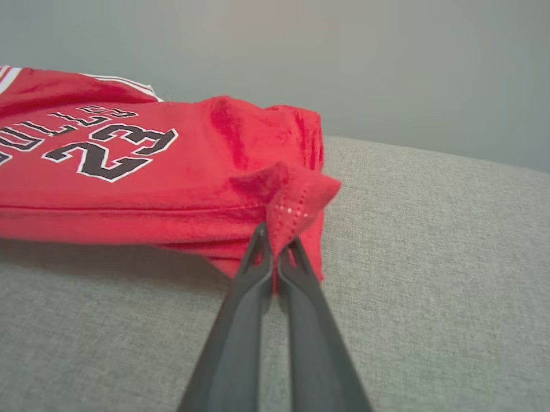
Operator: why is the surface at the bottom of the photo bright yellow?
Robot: it isn't yellow, it's a greyish, fabric-like surface.
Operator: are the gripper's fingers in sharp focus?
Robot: no, they're a bit blurry
Operator: depth from camera for pixel [69, 221]
Report lengths in cm. Tell me briefly.
Robot: 13.2 centimeters or so.
Operator: Tell me the distance from the viewpoint to the plain wall at [301, 57]. Report lengths in cm. Answer in a sentence.
Robot: I'd estimate 41.8 centimeters.
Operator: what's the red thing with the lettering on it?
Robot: it looks like a folded sports jersey.
